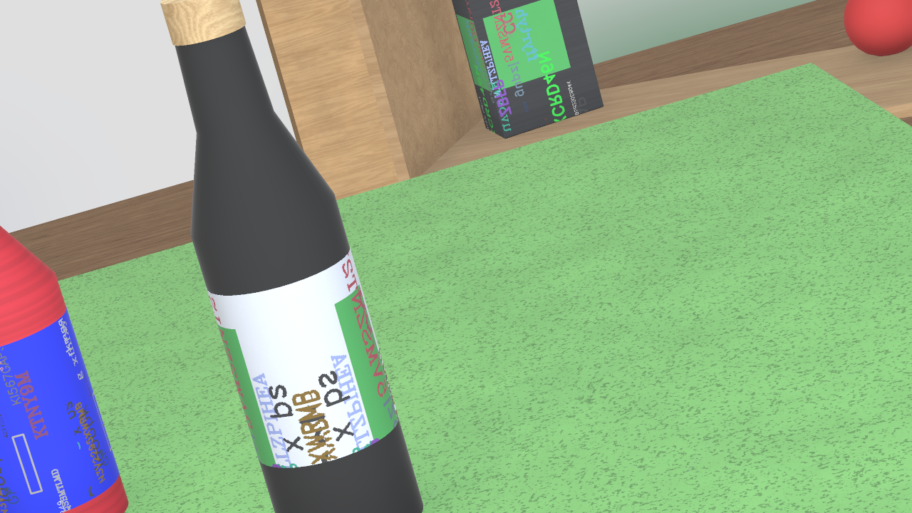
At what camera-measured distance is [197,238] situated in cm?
101.0

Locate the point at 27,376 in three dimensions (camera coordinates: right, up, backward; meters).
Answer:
(-0.186, -0.052, -1.107)

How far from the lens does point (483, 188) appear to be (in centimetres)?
153.1

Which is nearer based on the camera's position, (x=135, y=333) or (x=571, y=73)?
(x=135, y=333)

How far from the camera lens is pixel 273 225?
3.263 ft

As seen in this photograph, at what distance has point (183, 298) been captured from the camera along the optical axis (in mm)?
1470

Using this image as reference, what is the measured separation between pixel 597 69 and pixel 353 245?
381.6cm

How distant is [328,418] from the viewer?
3.333ft

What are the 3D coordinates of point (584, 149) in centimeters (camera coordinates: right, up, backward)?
(7.8, 6.5, -155.6)

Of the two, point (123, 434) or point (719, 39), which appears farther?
point (719, 39)

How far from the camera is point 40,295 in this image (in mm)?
1110

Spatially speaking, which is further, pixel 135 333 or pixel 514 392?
pixel 135 333

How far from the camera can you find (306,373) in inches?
39.76

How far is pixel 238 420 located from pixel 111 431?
0.249ft

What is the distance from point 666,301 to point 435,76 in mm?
1117

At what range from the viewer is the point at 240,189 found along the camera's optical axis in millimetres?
996

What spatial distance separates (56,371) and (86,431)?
1.26 inches
